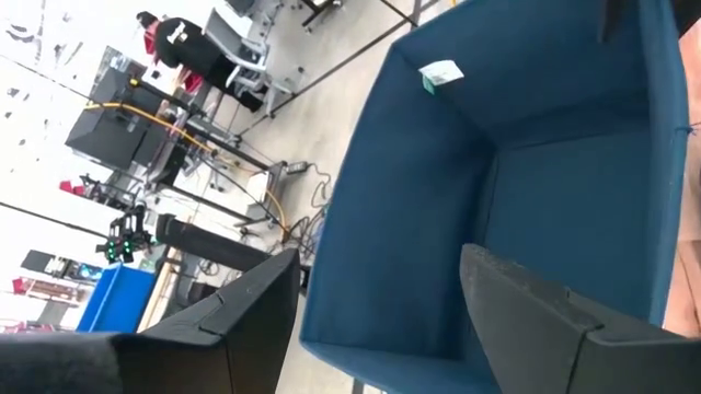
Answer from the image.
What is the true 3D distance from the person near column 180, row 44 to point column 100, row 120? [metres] Around 1.407 metres.
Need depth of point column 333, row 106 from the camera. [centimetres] About 308.1 centimetres.
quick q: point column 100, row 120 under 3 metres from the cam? yes
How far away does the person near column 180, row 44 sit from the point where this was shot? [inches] It's about 134.1 inches away.
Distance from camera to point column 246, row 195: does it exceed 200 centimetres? yes
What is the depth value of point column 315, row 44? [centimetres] About 394.6 centimetres.
